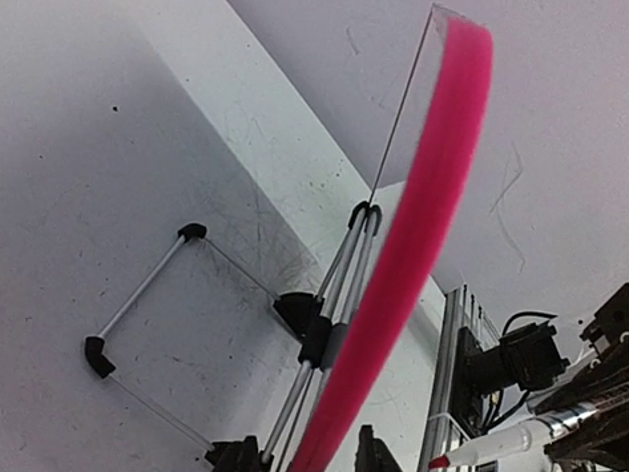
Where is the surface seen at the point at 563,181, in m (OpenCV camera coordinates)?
(0.391, -0.084, 0.636)

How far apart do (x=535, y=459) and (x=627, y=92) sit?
0.660 m

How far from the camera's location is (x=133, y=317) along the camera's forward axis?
28.1 cm

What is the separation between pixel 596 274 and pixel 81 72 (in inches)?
31.00

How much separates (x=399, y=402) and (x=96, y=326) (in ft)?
1.127

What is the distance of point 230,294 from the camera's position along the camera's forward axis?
1.191 feet

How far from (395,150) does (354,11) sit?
9.05 inches

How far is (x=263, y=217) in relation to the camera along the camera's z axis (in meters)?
0.452

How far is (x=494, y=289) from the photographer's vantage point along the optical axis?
2.432 ft

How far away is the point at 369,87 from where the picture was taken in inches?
26.58

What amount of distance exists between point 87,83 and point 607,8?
67.8 centimetres

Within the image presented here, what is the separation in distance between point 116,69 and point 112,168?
0.121 m

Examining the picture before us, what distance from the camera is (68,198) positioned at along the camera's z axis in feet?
0.920

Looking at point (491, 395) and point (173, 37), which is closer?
point (173, 37)

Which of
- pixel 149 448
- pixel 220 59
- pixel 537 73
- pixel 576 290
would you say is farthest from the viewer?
pixel 576 290

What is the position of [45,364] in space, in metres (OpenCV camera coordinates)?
(-0.150, 0.073, 0.217)

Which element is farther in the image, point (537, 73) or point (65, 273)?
point (537, 73)

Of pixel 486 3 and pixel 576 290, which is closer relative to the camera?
pixel 486 3

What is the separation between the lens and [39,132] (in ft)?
0.923

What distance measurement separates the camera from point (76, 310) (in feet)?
0.816

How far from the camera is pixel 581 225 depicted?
25.57 inches

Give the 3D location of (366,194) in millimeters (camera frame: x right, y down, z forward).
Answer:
(79, -63, 686)

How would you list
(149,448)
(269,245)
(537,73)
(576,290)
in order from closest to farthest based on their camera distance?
(149,448), (269,245), (537,73), (576,290)
